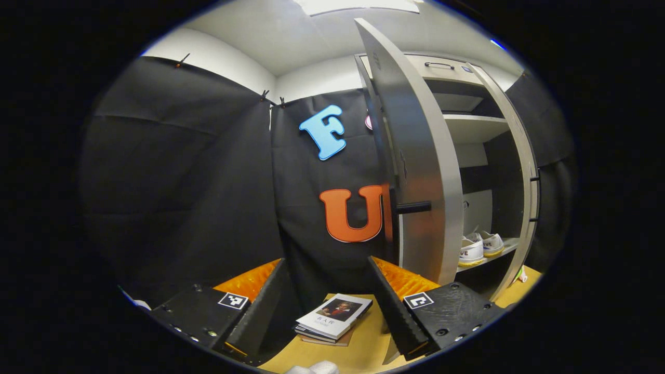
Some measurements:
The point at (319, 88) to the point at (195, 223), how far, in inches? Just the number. 67.1
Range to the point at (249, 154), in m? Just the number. 0.749
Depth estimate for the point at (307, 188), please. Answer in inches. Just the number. 34.3
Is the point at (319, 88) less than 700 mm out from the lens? Nope
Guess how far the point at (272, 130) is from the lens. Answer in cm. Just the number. 92.6
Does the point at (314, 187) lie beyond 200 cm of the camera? Nope
